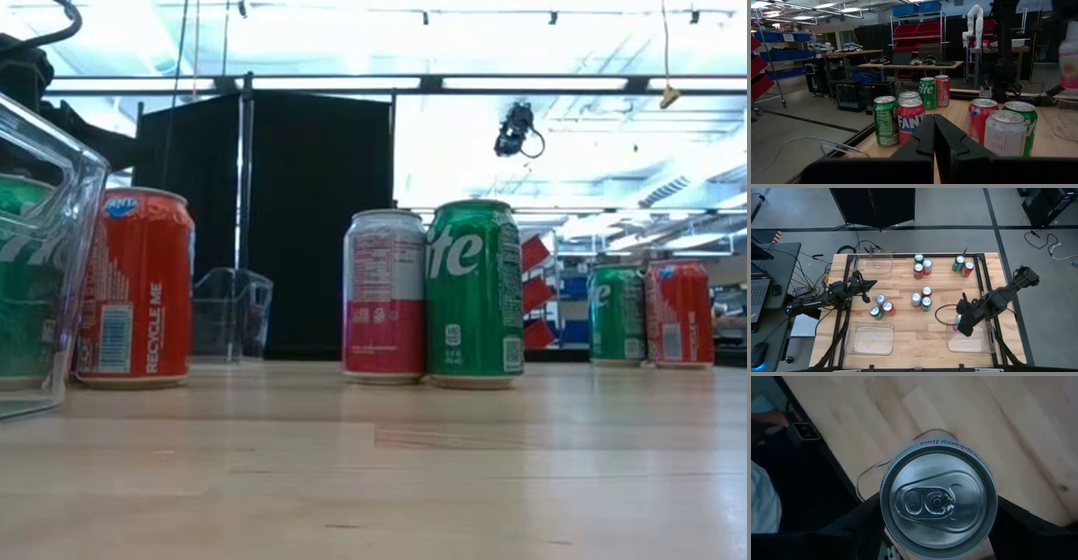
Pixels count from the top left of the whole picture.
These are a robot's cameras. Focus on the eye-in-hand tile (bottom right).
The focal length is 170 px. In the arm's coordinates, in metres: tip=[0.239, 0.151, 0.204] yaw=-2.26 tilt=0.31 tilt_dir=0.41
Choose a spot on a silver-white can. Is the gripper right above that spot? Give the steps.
Silver-white can: at (937, 501)
Where the gripper would land: (931, 496)
Error right in the image: about 0.009 m
Error up in the image: about 0.010 m (as if seen from straight overhead; perspective puts the point's pixel below the landing spot)
Image right, in the arm's axes = (cos(yaw), sin(yaw)) = (cos(-2.26), sin(-2.26)) = (-0.636, -0.772)
Image up, in the arm's axes = (-sin(yaw), cos(yaw)) = (0.772, -0.636)
Move = error right * image right + error up * image up = 0.009 * (-0.636, -0.772) + 0.010 * (0.772, -0.636) = (0.002, -0.013) m
New position = tip + move = (0.239, 0.151) + (0.002, -0.013) = (0.241, 0.138) m
Length of the move = sqrt(0.002^2 + (-0.013)^2) = 0.013 m
Lined up (within 0.02 m)? 0.013 < 0.02, so yes
